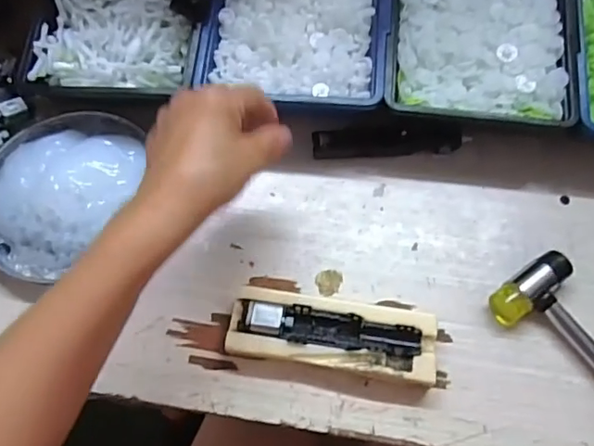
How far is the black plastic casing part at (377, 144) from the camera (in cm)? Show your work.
Opposite edges: (312, 145), (461, 136)
True size ≈ 12.2 cm
Size in the image = √((461 − 312)² + (145 − 136)²) = 149 px
Focal length ≈ 520 px
Depth = focal length × true size / size in the image = 520 × 12.2 / 149 = 42.6 cm
